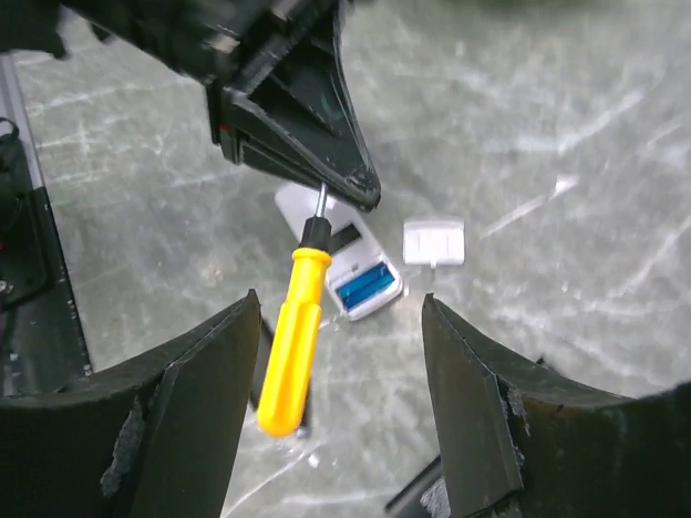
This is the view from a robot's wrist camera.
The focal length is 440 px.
how far apart point (x=638, y=370) and point (x=260, y=234)
A. 31.0 cm
B. 65.9 cm
=> A
Is it point (x=131, y=299) or point (x=638, y=370) that's farther from the camera?
A. point (x=131, y=299)
B. point (x=638, y=370)
=> A
Estimate how far from the lens point (x=144, y=163) is.
A. 22.7 cm
B. 6.1 cm
C. 11.8 cm
D. 43.7 cm
=> D
Quick sanity check: point (x=26, y=374) more than 52 cm out from the camera?
A. No
B. Yes
=> A
If you stretched a string from point (x=131, y=299) straight to point (x=144, y=163), how long would it be?
A. 7.6 cm
B. 14.3 cm
=> B
